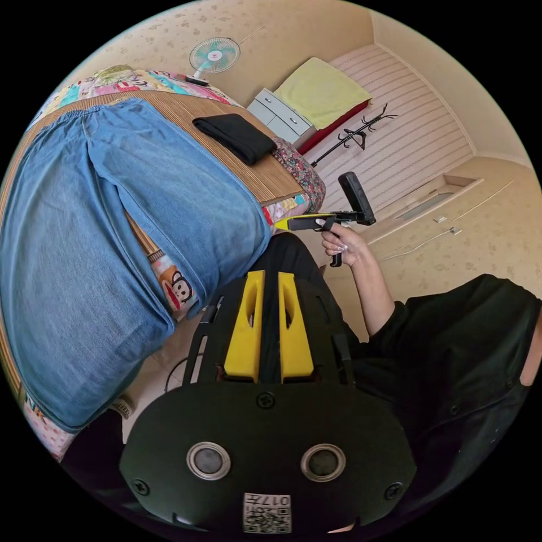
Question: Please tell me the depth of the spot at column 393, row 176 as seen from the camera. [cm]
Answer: approximately 153.8 cm

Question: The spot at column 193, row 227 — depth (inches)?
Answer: approximately 9.2 in

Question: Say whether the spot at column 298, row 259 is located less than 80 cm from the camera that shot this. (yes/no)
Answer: yes

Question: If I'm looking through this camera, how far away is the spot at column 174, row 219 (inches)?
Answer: approximately 8.3 in

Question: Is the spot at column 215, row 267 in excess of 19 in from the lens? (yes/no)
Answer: no

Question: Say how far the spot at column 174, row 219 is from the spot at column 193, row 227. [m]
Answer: approximately 0.033 m

